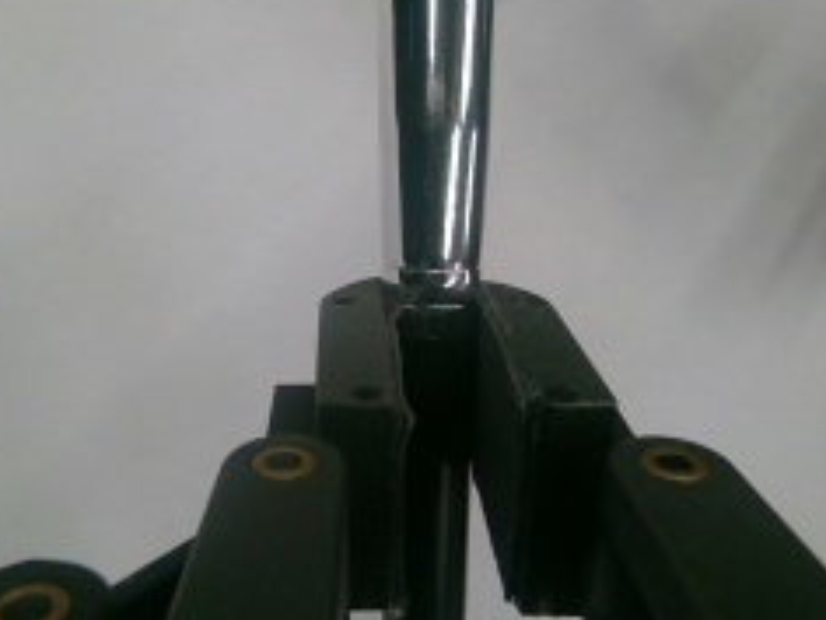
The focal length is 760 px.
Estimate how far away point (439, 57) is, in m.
0.079
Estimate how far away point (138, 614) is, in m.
0.066
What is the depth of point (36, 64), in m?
0.201
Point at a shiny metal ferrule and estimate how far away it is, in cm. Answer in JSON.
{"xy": [439, 1], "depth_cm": 7.8}
